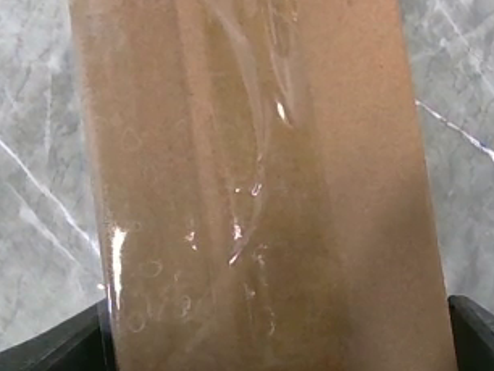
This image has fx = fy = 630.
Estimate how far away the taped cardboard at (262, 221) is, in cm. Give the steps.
Actual size ≈ 6.0 cm
Edge pixels: (102, 244), (428, 199)
Size in the image = √((428 - 102)² + (244 - 199)²) = 329 px
Distance = focal length · actual size / size in the image = 630 · 6.0 / 329 = 11.5 cm
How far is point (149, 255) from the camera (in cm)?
11.2
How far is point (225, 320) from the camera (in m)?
0.112
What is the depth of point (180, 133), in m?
0.114
